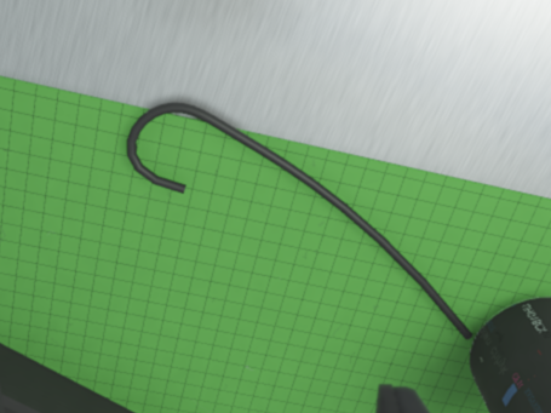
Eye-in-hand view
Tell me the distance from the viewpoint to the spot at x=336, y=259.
362 mm
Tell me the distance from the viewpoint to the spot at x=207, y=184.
340 mm
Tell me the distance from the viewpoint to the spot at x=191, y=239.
353 mm
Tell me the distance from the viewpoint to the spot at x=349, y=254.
361 mm
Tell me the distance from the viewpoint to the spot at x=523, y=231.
360 mm
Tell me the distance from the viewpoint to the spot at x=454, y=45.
318 mm
